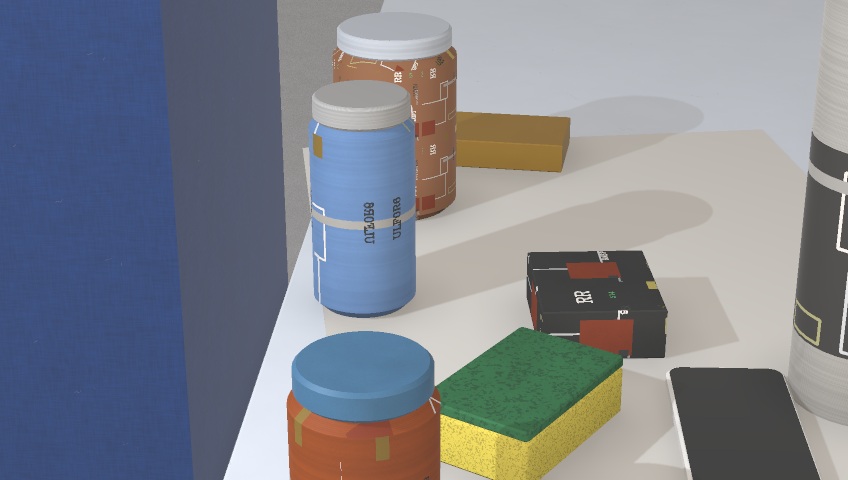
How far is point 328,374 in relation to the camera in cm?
69.9

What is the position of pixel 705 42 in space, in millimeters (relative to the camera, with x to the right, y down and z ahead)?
(283, -198, 1571)

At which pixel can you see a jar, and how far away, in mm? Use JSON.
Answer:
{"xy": [363, 197], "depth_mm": 948}

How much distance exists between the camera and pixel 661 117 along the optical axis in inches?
53.25

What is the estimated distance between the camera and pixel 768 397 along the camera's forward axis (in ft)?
2.859

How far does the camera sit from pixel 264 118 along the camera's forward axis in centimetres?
250.6

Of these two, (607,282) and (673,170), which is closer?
(607,282)

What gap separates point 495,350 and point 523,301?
14.5cm

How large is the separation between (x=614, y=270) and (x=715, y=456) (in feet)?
0.620

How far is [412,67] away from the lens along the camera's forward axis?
1085mm

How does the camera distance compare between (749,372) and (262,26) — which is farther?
(262,26)

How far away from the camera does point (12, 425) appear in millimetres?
1983

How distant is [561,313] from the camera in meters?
0.919

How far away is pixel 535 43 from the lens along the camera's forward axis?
156.9cm

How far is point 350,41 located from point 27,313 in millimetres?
963

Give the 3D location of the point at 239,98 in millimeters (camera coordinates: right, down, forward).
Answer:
(-268, -206, 2274)

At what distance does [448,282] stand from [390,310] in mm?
66

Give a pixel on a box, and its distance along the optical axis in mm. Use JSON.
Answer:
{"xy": [512, 141], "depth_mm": 1226}
